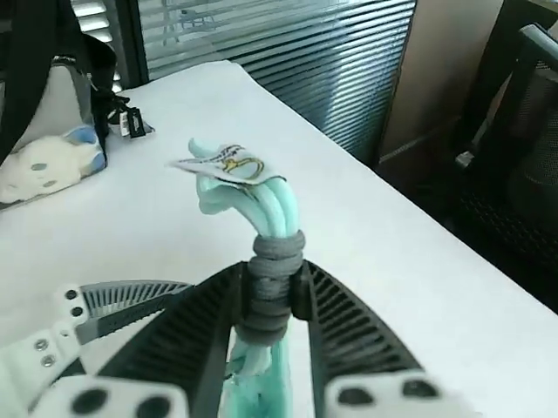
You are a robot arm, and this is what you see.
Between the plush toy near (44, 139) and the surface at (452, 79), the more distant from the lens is the surface at (452, 79).
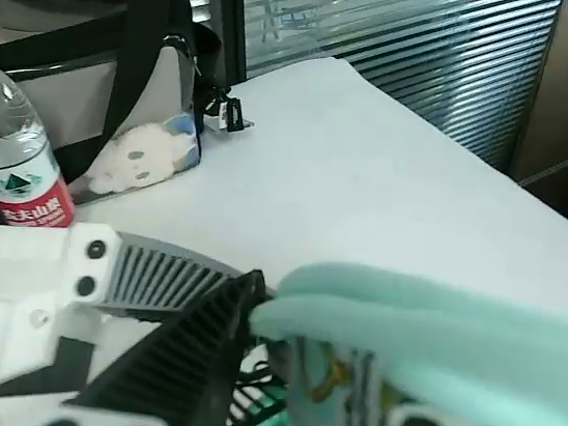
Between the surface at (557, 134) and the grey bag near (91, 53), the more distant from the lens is the surface at (557, 134).
